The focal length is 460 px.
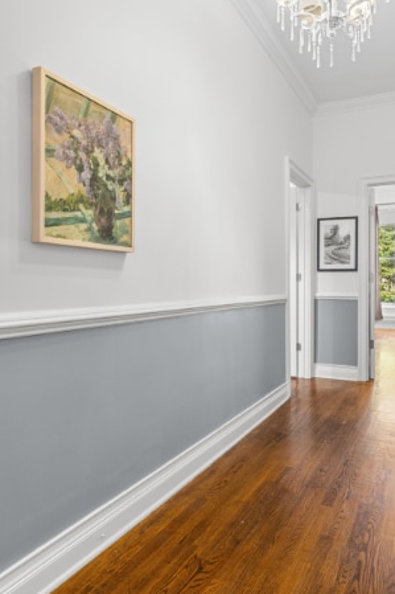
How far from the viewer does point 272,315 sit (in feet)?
11.7

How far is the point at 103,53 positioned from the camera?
71.4 inches

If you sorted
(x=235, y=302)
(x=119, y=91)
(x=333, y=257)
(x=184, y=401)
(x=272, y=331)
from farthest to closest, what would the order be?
1. (x=333, y=257)
2. (x=272, y=331)
3. (x=235, y=302)
4. (x=184, y=401)
5. (x=119, y=91)

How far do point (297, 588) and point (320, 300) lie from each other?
351 cm

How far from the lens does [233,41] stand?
9.56ft

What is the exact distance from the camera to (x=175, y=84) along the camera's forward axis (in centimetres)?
228

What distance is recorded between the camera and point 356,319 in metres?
4.59

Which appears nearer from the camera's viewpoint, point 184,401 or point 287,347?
point 184,401

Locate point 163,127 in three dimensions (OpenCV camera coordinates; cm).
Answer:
(-16, -82, 219)

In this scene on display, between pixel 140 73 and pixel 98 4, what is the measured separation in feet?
1.04

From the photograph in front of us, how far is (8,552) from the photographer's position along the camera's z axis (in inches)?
56.8

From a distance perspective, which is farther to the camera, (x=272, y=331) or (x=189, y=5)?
(x=272, y=331)

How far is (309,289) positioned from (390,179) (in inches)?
53.4

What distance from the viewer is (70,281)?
1.67 meters

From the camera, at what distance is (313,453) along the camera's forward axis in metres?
2.69

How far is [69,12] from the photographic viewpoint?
164 cm

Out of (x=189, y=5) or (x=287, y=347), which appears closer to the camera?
(x=189, y=5)

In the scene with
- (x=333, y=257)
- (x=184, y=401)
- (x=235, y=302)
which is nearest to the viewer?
(x=184, y=401)

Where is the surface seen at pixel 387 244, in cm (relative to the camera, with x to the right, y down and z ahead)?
(423, -118, 979)

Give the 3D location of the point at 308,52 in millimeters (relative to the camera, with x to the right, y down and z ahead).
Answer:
(926, -2028, 3674)

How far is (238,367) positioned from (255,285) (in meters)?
0.63

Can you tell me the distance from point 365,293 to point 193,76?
2.93 m

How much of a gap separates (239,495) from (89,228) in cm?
143
